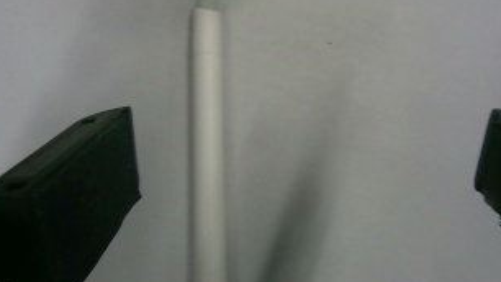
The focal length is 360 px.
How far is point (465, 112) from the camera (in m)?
0.172
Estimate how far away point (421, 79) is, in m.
0.175
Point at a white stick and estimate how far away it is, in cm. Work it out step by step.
Position in the image: (207, 158)
Edge pixels: (190, 151), (223, 151)
Apparent size = 223 - 190 = 33 px
Actual size ~ 1.5 cm
Depth = focal length * actual size / apparent size = 360 * 1.5 / 33 = 16.4 cm
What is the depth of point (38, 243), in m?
0.059
